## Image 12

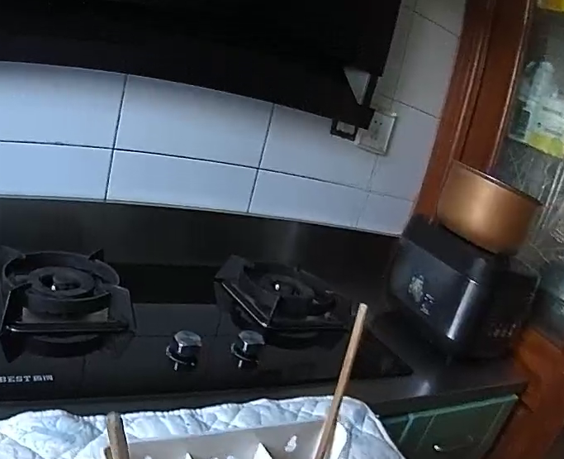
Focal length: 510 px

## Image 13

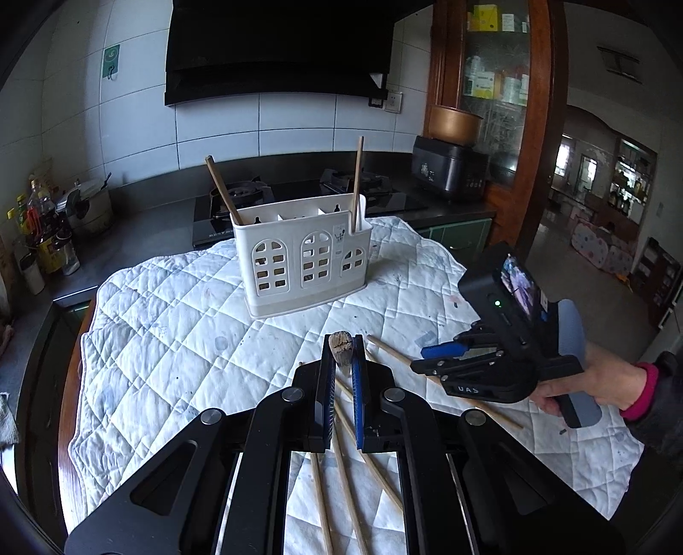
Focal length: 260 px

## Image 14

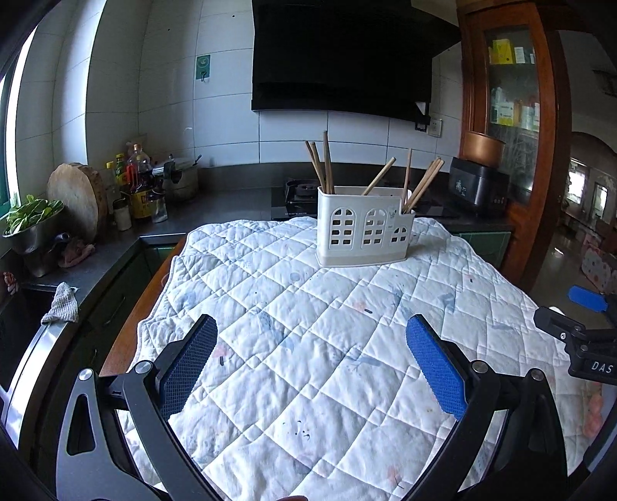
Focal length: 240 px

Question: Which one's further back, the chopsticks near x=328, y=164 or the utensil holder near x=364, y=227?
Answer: utensil holder

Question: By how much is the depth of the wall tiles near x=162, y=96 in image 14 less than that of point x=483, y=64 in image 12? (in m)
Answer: 0.451

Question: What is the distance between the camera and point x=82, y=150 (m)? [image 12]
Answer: 0.931

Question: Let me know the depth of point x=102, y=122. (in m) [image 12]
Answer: 0.935

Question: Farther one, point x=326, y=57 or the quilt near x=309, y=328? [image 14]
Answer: point x=326, y=57

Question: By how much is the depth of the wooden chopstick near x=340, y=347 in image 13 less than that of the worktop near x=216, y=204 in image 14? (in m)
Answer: 0.767

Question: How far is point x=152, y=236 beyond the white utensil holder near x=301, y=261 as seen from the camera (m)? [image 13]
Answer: 0.260

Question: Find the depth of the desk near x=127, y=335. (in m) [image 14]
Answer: 0.272

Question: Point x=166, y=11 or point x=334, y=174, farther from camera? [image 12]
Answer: point x=334, y=174

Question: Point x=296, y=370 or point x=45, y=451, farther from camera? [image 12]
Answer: point x=296, y=370

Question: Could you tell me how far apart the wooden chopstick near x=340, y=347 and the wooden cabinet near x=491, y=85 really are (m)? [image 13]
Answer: 1.339

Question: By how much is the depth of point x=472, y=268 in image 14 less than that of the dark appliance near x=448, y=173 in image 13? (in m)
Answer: 0.432

